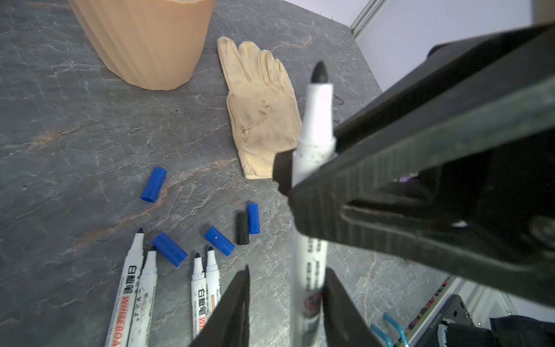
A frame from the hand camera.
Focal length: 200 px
Q1. If I nudge the blue cap @ (149, 195) horizontally to decrease its separation from the gripper, does it move left or right?
A1. Right.

Q2. After exchanging the positions of the blue cap @ (149, 195) and the cream glove @ (263, 110), would the camera see the cream glove @ (263, 110) as the more distant of the two?
A2. No.

Q3. If a marble started at the white pen @ (120, 324) and rolled straight toward the right edge of the photo, would it cross the photo's centre line?
A3. Yes.

Q4. If grasping right here misses the white pen @ (120, 324), was the gripper too far to the left or right in the camera view?
A4. Right.

Q5. If the photo were rotated 180 degrees, which side of the blue cap @ (149, 195) would the cream glove @ (263, 110) be on, left or right?
A5. Left.

Q6. In pixel coordinates with the origin at the top-left and y increasing downward, which has the smaller y value: the white pen @ (120, 324) or the cream glove @ (263, 110)?
A6. The cream glove.

